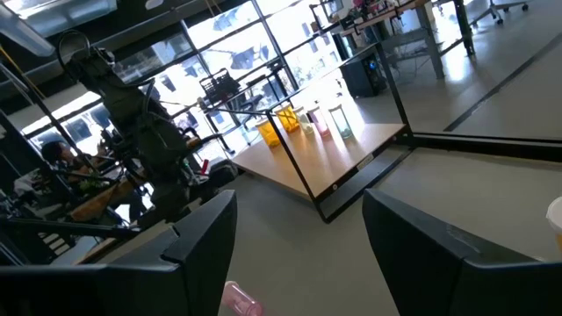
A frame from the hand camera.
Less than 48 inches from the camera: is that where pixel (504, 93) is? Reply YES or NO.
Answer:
NO
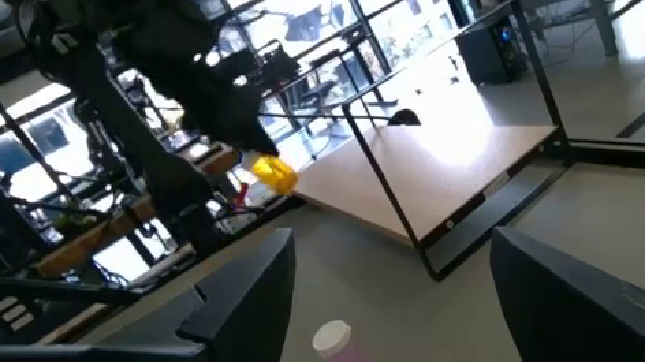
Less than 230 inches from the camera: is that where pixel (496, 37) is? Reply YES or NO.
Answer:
YES
